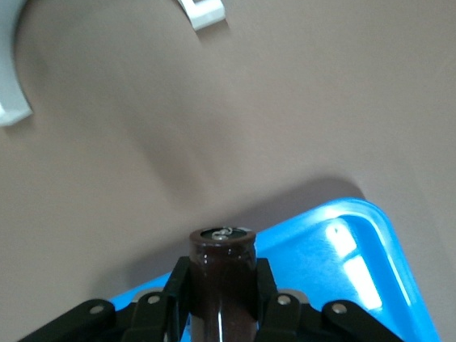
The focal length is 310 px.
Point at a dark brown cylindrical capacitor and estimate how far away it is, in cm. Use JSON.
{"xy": [223, 275], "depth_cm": 12.6}
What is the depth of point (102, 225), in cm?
27.1
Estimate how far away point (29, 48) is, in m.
0.24
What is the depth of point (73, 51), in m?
0.24
